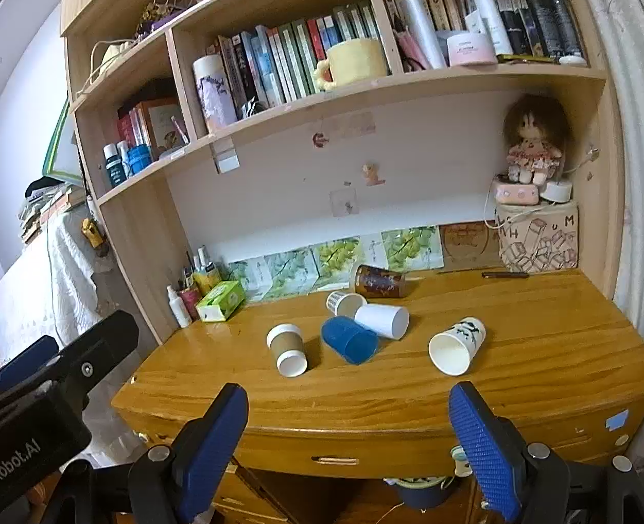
the point at (251, 153) camera depth	846 millimeters
depth order the point at (303, 462) vs the point at (181, 455) - farther	The point at (303, 462)
the patterned bag seen at (540, 242) camera depth	594 millimeters
the point at (473, 273) range from camera	711 millimeters
distance camera to the point at (198, 204)	950 millimeters
d(the point at (251, 153), the patterned bag seen at (540, 242))	770 millimeters
the point at (445, 157) depth	719 millimeters
camera-to-point at (158, 109) distance	741 millimeters
